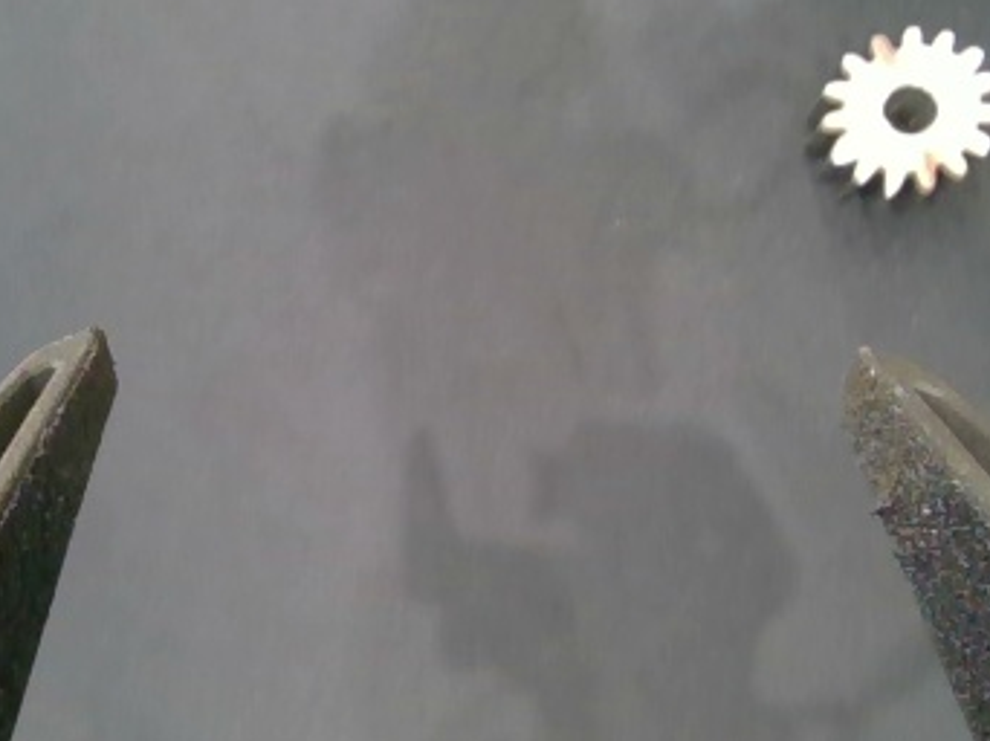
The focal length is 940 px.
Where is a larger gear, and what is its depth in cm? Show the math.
Location: (910, 114)
Edge pixels: (910, 27), (910, 178)
Size in the image = 178 - 27 = 151 px
True size ≈ 4.6 cm
Depth = focal length * true size / size in the image = 940 * 4.6 / 151 = 28.6 cm
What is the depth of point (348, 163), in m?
0.36
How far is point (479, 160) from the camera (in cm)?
34.5
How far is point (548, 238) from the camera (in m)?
0.34
